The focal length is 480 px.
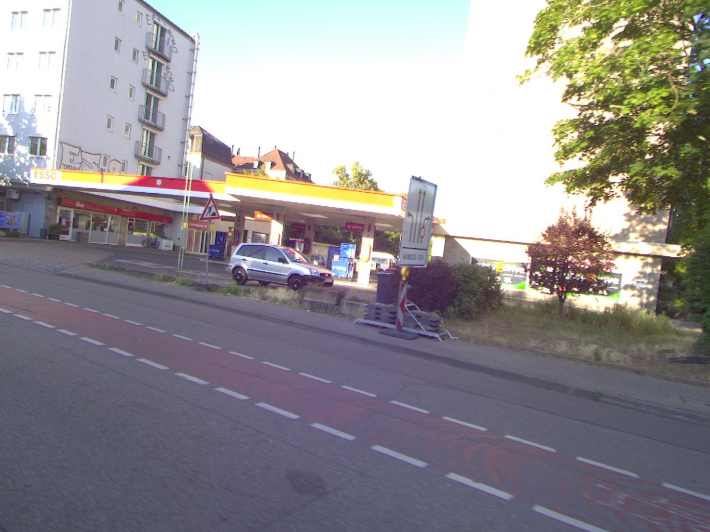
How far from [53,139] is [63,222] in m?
5.35

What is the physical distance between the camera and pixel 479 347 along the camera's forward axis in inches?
409

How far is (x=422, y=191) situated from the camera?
443 inches

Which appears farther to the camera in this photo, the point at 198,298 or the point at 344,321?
the point at 198,298

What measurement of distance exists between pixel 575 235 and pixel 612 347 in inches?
242

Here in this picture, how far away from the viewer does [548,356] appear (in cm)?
1002

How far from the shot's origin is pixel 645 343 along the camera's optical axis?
12343 millimetres

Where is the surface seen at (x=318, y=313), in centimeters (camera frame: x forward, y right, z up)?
(1276, -97, -124)

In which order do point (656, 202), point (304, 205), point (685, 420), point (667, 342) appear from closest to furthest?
point (685, 420), point (667, 342), point (656, 202), point (304, 205)

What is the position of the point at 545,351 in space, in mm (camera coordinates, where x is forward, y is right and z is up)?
(10257, 4105, -1776)

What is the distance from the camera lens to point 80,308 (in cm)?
966

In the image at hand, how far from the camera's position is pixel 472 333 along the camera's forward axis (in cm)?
1137

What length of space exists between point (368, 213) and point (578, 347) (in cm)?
1339

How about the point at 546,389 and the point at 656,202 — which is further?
the point at 656,202

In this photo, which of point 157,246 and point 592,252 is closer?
point 592,252

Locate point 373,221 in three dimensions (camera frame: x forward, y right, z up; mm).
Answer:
(25337, 957, 2246)

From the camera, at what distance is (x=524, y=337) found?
1151 centimetres

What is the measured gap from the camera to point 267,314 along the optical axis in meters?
11.8

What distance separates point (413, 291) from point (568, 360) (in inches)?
162

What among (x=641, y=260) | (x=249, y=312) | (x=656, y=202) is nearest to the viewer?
(x=249, y=312)

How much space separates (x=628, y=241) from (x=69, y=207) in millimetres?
35982

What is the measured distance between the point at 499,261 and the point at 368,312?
2087cm

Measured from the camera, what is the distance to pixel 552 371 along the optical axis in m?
8.82
